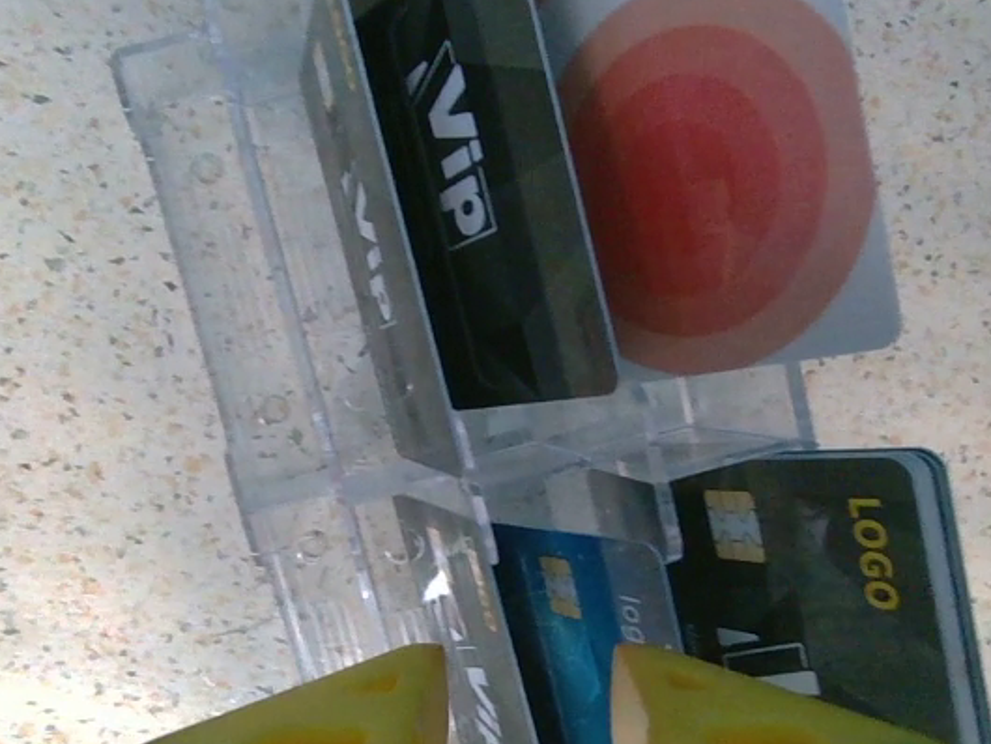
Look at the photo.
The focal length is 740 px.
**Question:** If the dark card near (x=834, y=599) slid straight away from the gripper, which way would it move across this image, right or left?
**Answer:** Right

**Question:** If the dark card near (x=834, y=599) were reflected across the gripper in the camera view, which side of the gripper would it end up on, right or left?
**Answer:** Left

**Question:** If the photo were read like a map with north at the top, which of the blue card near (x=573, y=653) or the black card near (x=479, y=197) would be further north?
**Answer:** The black card

